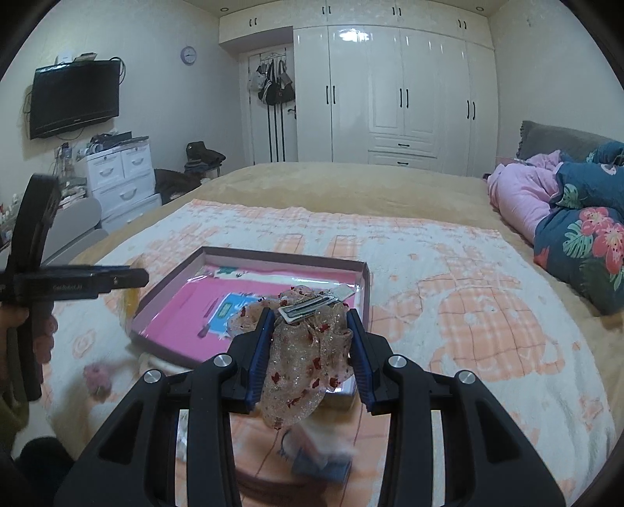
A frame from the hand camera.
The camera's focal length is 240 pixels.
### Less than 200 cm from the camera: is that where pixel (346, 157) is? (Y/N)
N.

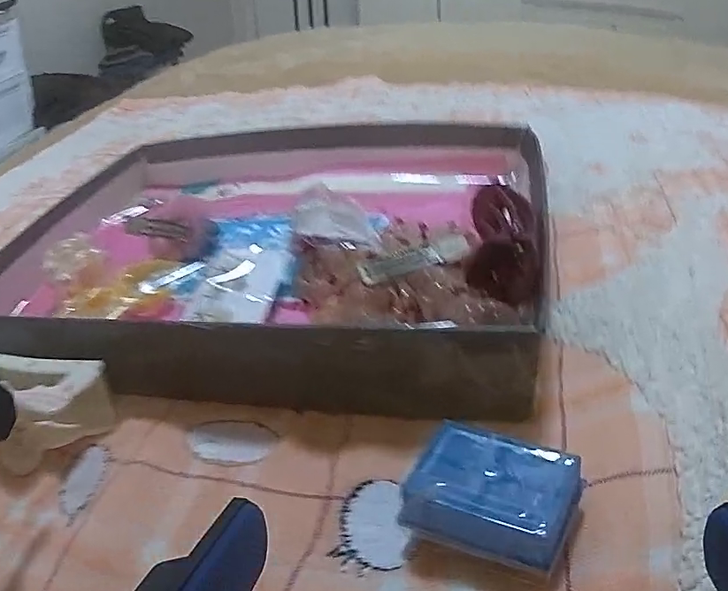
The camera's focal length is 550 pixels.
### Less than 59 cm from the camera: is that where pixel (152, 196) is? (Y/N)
Y.

